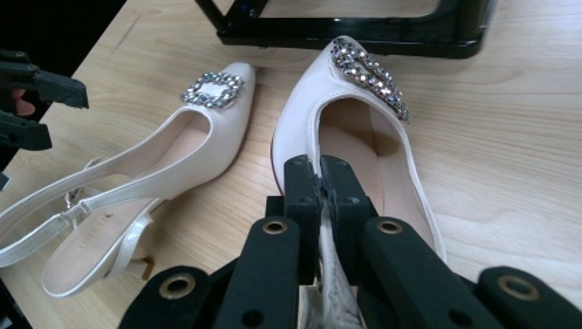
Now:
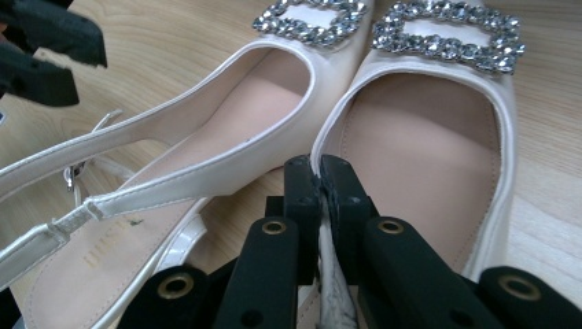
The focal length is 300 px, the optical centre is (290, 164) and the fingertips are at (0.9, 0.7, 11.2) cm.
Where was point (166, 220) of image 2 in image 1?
[129, 217]
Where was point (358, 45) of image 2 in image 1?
[245, 104]
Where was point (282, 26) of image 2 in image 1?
[196, 97]
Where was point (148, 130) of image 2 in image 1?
[118, 167]
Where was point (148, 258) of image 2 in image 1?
[117, 238]
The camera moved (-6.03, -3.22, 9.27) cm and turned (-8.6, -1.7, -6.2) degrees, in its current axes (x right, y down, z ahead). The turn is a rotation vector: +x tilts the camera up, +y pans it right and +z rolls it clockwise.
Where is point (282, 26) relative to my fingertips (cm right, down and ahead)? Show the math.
Same point in image 1: (196, 97)
Lens distortion: small
With the camera's turn undone = (196, 97) rotated by (8.6, 1.7, 6.2) degrees = (212, 39)
Shift in x = 212 - 282 = -70 px
Pixels from centre = 212 - 290 = -78 px
Depth = (focal length * move right - pixels from centre * move ahead) / shift = (300 * (-6.03) - (-78) * 9.27) / (-70) = (-1809 - (-723.06)) / (-70) = -1085.94 / (-70) = 15.5 cm
Right of the camera = (x - centre x) * depth / focal length = (282 - 290) * 15.5 / 300 = -0.4 cm
Down from the camera = (y - centre y) * depth / focal length = (26 - 164) * 15.5 / 300 = -7.1 cm
From the fingertips = (right, down, depth) - fingertips = (-0.4, -7.1, 15.5) - (0.9, 0.7, 11.2) = (-1.3, -7.8, 4.3) cm
Between the fingers? no
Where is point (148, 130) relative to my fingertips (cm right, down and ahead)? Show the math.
Same point in image 1: (118, 167)
Lens distortion: small
With the camera's turn undone = (118, 167) rotated by (8.6, 1.7, 6.2) degrees = (130, 104)
Shift in y = 104 - 130 = -26 px
Pixels from centre = 104 - 164 = -60 px
Depth = (focal length * move down - pixels from centre * move ahead) / shift = (300 * (-3.22) - (-60) * 9.27) / (-26) = (-966 - (-556.2)) / (-26) = -409.8 / (-26) = 15.8 cm
Right of the camera = (x - centre x) * depth / focal length = (148 - 290) * 15.8 / 300 = -7.5 cm
Down from the camera = (y - centre y) * depth / focal length = (130 - 164) * 15.8 / 300 = -1.8 cm
From the fingertips = (right, down, depth) - fingertips = (-7.5, -1.8, 15.8) - (0.9, 0.7, 11.2) = (-8.4, -2.5, 4.6) cm
Between the fingers? no
